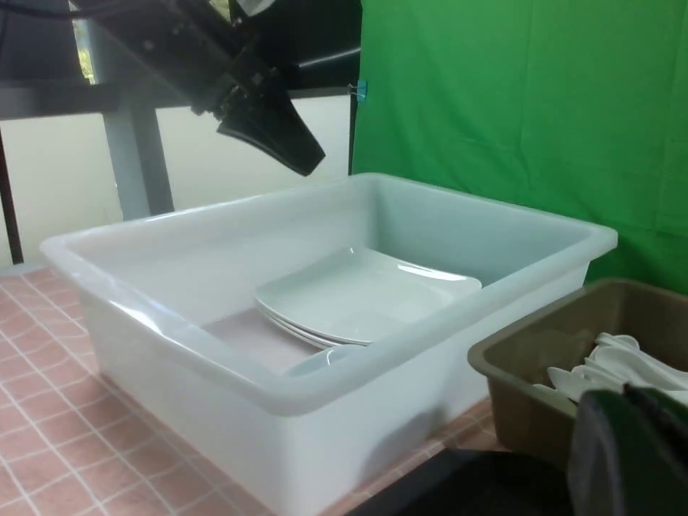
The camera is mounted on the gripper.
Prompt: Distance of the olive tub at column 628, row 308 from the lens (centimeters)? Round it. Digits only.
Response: 71

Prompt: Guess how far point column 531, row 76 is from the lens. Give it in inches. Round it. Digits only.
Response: 31

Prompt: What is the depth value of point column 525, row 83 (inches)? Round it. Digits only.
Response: 31

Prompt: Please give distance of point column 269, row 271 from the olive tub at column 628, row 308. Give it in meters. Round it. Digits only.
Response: 0.46

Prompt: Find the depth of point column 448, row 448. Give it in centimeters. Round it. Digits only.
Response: 58

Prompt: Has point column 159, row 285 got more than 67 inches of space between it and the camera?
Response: No.

